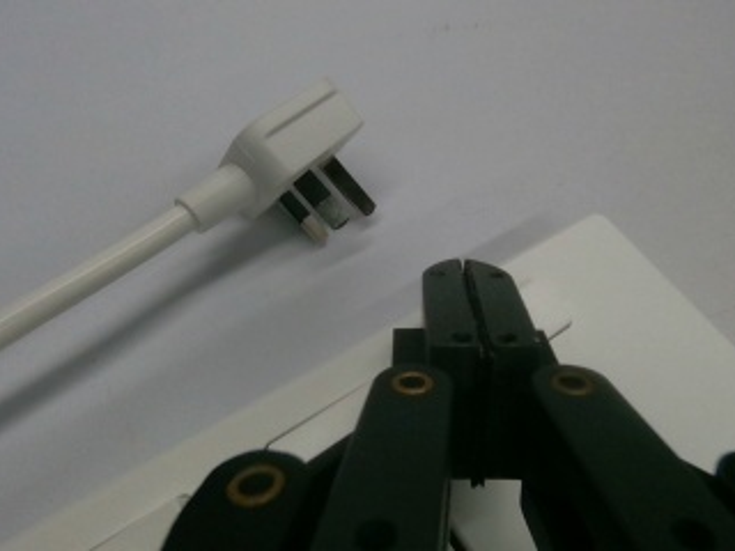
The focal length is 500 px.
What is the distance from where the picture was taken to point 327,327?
0.14m

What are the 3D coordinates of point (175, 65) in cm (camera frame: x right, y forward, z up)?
(-6.8, 18.3, 7.5)

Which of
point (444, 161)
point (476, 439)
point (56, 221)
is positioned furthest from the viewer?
point (444, 161)

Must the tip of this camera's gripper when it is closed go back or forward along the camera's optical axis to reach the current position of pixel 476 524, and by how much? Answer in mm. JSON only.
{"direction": "back", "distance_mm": 36}

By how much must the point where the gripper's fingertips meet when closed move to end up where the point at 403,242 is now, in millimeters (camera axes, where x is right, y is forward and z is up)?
(-9, 40, 17)

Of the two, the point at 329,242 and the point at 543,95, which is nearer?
the point at 329,242

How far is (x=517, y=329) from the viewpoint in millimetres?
80

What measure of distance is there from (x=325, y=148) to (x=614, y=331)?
0.09m

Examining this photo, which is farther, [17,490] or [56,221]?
[56,221]

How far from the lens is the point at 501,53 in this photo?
0.21 metres

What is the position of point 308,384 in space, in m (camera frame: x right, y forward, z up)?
(-0.012, 0.102, -0.022)

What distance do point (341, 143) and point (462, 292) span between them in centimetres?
6.5

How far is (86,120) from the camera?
6.49 inches

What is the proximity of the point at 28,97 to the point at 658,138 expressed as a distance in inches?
8.86

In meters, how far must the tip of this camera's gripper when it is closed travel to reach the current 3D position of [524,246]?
0.05

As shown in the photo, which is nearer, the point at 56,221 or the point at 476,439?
the point at 476,439

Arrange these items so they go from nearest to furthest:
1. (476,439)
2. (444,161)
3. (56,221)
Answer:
(476,439) → (56,221) → (444,161)

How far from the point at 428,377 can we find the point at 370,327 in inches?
2.54

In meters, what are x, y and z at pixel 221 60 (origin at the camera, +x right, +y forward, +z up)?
(-0.053, 0.186, 0.079)

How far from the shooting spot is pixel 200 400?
0.401 ft

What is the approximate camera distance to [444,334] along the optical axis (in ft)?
0.27

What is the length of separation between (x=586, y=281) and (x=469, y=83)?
0.353 ft

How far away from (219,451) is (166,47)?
6.29 inches

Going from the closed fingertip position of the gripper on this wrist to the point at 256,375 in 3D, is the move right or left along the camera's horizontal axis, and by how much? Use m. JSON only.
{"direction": "left", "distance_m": 0.048}

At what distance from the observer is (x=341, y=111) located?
0.13 m

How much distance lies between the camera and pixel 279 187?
0.414 feet

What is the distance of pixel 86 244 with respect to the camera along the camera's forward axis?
14.2 cm
